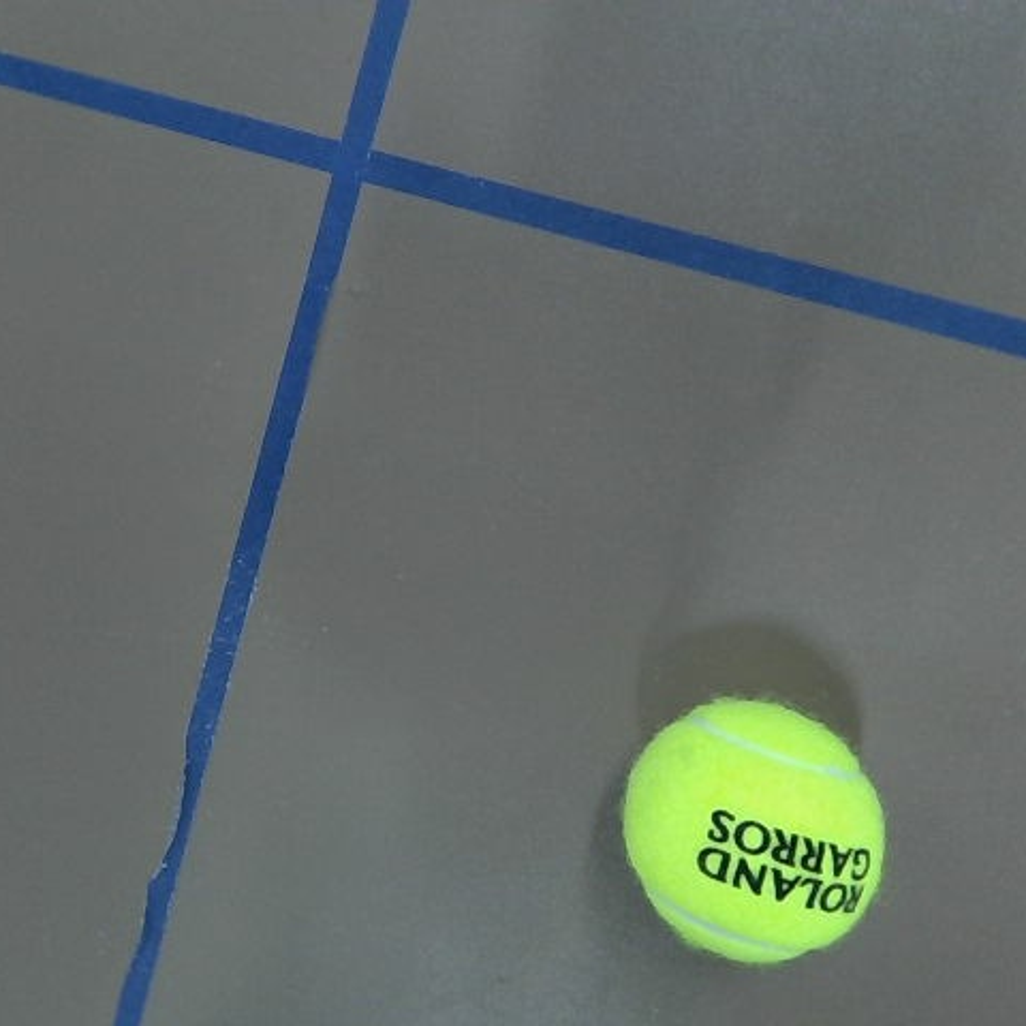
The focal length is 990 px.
Q1. How much jaw opening does the ball at 755,824 require?
A1. Roughly 2.4 inches

